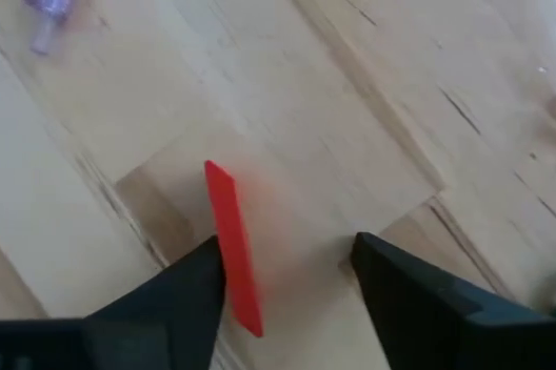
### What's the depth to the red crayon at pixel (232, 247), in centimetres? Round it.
about 9 centimetres

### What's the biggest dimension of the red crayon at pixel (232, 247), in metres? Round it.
about 0.05 metres

